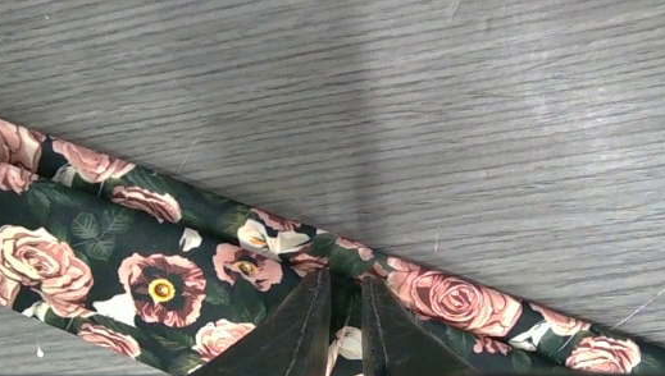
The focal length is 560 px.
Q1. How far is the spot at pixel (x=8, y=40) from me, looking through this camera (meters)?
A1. approx. 0.138 m

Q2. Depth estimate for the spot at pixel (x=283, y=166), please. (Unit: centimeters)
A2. approx. 14.3 cm

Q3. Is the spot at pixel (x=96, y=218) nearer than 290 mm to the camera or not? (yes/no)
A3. yes

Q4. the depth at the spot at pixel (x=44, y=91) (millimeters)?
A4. approx. 142 mm

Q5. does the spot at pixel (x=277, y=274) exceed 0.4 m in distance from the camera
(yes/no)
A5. no

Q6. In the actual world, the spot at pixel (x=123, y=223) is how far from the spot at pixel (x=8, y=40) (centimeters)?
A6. approx. 5.2 cm

